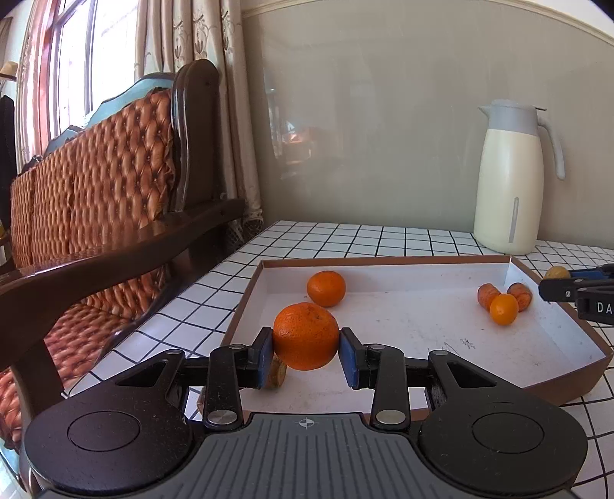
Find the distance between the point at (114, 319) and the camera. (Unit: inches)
approx. 23.7 in
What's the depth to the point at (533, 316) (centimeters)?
approx. 25.7 cm
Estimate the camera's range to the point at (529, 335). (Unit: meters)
approx. 0.234 m
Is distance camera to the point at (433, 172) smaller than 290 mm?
no
